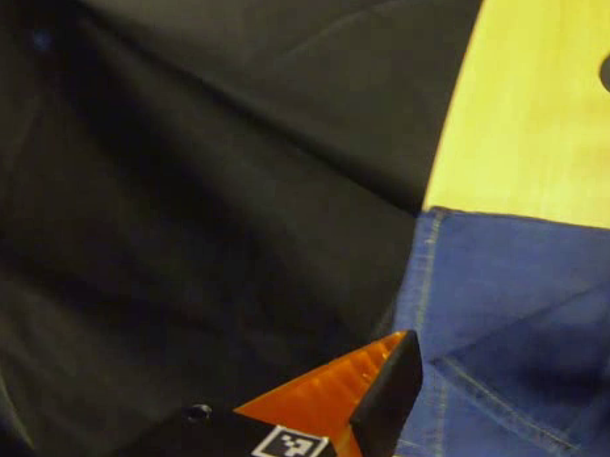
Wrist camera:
Let me know the depth of the point at <554, 105>.
(A) 8.8 inches
(B) 13.5 inches
(C) 3.7 inches
(D) 5.7 inches
A
Please tell me the depth of the point at <569, 420> as seen from the camera.
(A) 3.3 inches
(B) 1.6 inches
(C) 6.9 inches
C
What's the depth of the point at <178, 332> in this frame?
(A) 21.0 inches
(B) 41.9 inches
A
